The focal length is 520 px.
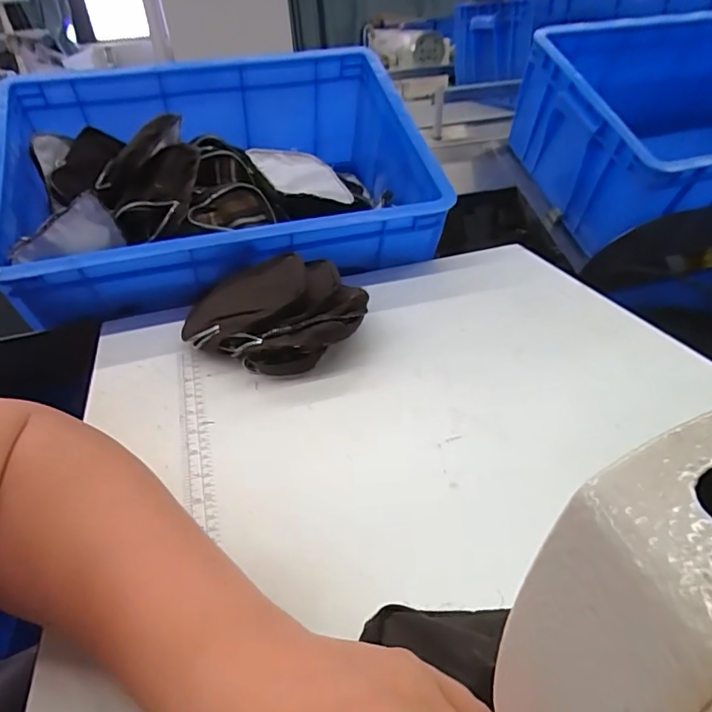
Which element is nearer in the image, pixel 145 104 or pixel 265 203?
pixel 265 203

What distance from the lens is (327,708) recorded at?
0.585 feet

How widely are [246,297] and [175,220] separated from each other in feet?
0.657

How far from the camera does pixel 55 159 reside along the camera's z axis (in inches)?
26.66

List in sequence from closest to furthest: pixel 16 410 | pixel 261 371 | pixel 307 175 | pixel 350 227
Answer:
pixel 16 410
pixel 261 371
pixel 350 227
pixel 307 175

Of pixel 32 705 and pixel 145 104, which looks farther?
pixel 145 104

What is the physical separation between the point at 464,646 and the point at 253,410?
252 millimetres

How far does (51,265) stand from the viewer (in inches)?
20.24

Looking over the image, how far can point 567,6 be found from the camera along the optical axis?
978 mm

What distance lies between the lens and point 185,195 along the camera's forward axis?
2.037 ft

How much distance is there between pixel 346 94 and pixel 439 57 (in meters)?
1.312

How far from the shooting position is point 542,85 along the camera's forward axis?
0.883m

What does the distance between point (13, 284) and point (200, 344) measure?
0.672ft

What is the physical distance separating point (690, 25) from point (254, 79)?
2.601ft

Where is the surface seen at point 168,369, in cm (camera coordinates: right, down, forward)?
(-18.1, 1.3, 50.0)

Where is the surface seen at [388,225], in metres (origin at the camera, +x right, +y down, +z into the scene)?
(0.038, -0.152, 0.601)

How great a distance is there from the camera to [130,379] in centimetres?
49.6

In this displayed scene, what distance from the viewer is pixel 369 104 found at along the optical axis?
2.498 ft

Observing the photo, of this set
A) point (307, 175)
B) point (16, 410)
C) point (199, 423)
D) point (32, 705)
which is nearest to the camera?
point (32, 705)

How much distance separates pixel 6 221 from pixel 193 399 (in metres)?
0.310

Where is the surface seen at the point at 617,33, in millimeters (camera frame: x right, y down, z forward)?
(456, -563, 899)

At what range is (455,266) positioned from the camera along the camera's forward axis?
2.146 ft

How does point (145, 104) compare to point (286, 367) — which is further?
point (145, 104)
